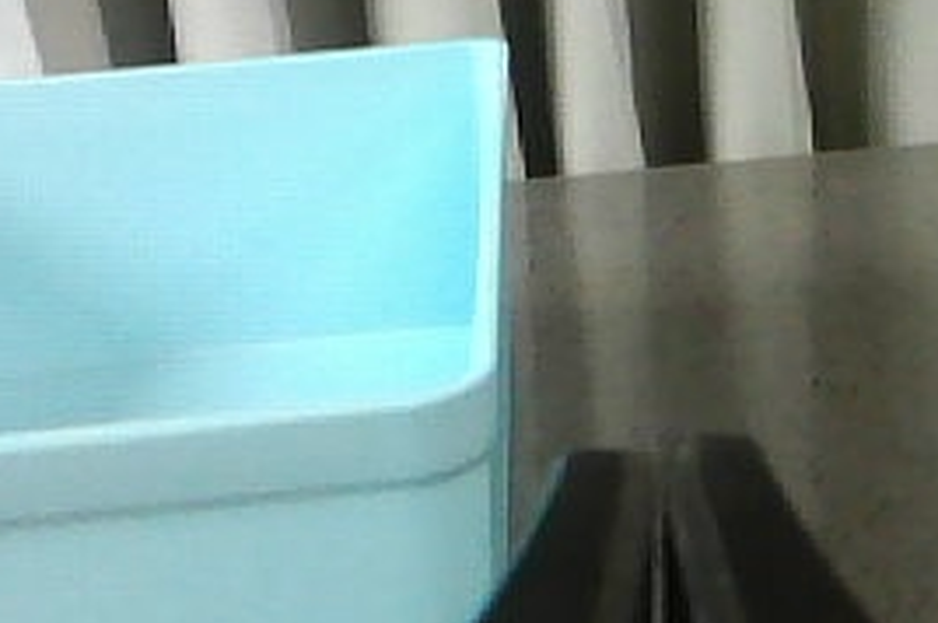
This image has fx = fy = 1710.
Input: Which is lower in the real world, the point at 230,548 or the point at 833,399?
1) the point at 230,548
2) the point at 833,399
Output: 2) the point at 833,399
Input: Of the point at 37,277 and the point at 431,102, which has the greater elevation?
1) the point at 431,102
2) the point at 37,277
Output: 1) the point at 431,102
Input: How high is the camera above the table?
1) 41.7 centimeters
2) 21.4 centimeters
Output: 2) 21.4 centimeters
